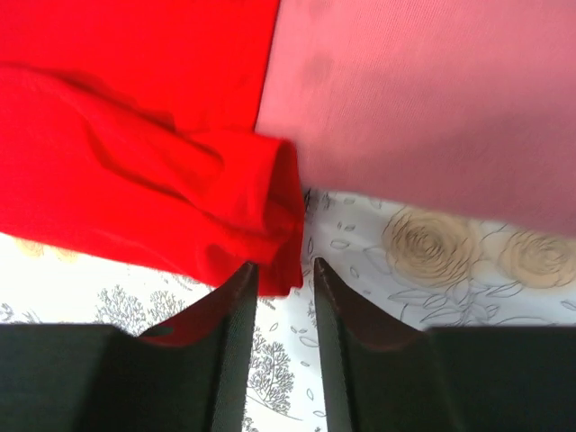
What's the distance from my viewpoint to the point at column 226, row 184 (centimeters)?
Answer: around 12.6 cm
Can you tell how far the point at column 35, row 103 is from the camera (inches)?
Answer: around 7.9 in
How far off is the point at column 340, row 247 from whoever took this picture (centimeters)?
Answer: around 16.7 cm
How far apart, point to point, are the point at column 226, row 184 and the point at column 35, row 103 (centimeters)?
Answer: around 15.3 cm
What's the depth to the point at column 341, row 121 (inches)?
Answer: around 4.7 in
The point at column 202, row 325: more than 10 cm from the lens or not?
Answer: nope
